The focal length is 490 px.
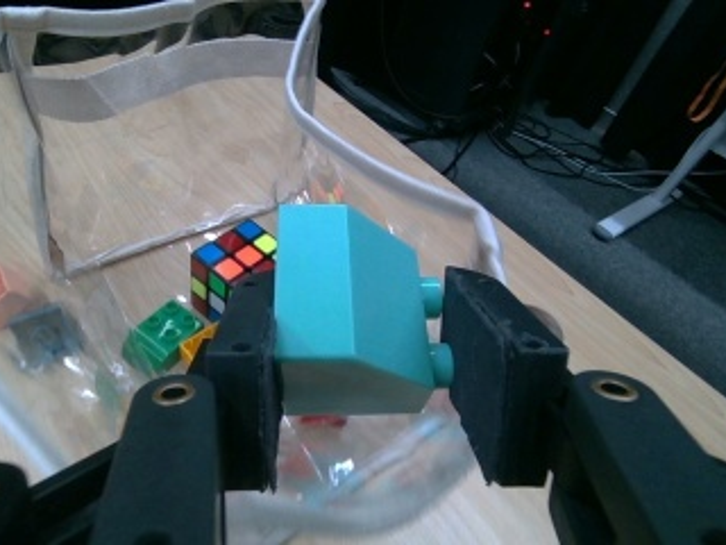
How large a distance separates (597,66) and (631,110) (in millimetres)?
230

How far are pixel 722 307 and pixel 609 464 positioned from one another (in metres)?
1.82

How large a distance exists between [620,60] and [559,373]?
2.27 meters

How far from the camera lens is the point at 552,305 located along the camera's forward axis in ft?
1.49

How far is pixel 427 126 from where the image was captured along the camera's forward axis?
5.962ft

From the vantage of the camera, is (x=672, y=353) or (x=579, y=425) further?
(x=672, y=353)

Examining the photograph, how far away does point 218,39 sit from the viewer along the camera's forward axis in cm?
29.0

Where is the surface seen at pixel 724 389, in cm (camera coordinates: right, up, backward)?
(92.6, -30.1, -134.0)

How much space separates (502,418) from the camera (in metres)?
0.07

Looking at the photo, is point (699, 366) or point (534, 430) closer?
point (534, 430)

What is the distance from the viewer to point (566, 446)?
70mm

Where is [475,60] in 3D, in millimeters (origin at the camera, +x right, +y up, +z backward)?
(355, 677, -1605)

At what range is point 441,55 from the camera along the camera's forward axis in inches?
63.98

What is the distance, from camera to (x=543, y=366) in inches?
2.84

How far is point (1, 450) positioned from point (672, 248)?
1898 mm

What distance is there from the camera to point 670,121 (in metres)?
1.89

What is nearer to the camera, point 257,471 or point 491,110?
point 257,471
